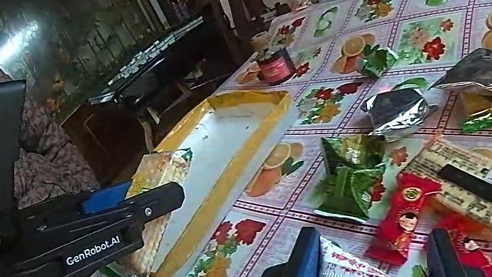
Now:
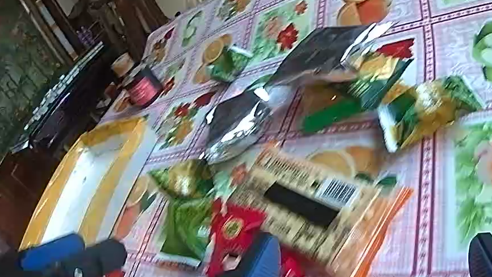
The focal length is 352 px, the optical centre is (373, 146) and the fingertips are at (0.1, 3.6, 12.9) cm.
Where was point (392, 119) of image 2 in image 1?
out of view
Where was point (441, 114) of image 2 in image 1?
out of view
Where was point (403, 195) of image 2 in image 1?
out of view
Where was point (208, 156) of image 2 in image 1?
[376, 135]
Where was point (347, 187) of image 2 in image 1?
out of view
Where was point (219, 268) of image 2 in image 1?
[393, 226]
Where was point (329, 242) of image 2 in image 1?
out of view
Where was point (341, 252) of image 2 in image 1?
out of view
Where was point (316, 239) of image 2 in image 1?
[487, 210]
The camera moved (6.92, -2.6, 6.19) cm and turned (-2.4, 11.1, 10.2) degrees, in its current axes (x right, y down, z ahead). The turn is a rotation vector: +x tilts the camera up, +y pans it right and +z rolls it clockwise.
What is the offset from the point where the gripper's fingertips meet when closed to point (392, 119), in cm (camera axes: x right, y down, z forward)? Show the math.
In image 1: out of view, so can't triangulate
Estimated depth ≈ 23.4 cm
Right of the camera = (x - centre x) · depth / focal length = (392 - 373) · 23.4 / 352 = 1.3 cm
Down from the camera = (y - centre y) · depth / focal length = (119 - 146) · 23.4 / 352 = -1.8 cm
Offset = (right, down, depth) - fingertips = (1.3, -1.8, 23.4) - (0.1, 3.6, 12.9) = (1.2, -5.4, 10.5) cm
Between the fingers? no
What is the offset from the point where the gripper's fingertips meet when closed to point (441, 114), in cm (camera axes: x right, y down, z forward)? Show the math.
In image 1: out of view, so can't triangulate
Estimated depth ≈ 21.7 cm
Right of the camera = (x - centre x) · depth / focal length = (441 - 373) · 21.7 / 352 = 4.2 cm
Down from the camera = (y - centre y) · depth / focal length = (114 - 146) · 21.7 / 352 = -2.0 cm
Offset = (right, down, depth) - fingertips = (4.2, -2.0, 21.7) - (0.1, 3.6, 12.9) = (4.1, -5.6, 8.8) cm
Between the fingers? no
